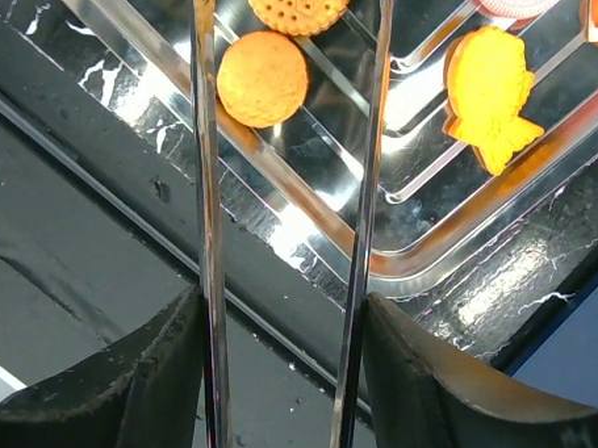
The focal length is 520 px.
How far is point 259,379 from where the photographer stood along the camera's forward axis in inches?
11.27

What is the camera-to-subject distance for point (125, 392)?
0.077 m

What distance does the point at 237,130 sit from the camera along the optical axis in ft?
0.813

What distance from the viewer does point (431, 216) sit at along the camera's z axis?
10.07 inches

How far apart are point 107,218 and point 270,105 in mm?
106

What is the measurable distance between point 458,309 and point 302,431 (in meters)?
0.113

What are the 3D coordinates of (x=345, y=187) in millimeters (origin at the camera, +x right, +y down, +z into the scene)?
(23, -18, 255)

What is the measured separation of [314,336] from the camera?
287mm

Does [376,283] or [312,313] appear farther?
[312,313]

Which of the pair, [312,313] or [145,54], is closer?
[145,54]

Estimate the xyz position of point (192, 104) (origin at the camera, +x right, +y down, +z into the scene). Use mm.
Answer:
(-51, -57, 244)

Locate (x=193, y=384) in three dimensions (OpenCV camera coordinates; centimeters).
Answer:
(-2.5, 3.8, 12.2)

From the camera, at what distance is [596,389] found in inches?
10.82

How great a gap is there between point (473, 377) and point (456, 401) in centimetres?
1.6

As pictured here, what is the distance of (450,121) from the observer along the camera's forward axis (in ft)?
0.794

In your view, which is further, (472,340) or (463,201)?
(472,340)

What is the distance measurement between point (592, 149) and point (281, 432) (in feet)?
0.717

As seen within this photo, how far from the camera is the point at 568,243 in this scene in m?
0.255

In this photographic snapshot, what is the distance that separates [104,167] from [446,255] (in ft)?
0.610

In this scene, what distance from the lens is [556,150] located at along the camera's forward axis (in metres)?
0.237

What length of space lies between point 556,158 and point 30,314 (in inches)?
11.17
